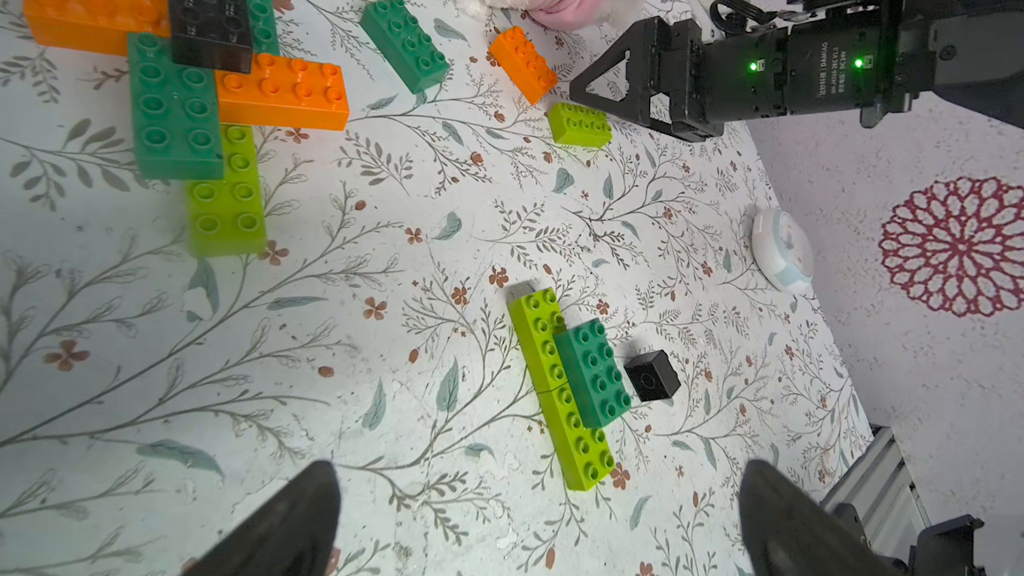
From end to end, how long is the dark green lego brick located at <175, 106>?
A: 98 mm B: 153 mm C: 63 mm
C
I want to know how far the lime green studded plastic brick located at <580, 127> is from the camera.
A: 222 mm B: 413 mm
B
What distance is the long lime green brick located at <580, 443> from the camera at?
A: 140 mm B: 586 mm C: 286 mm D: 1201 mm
C
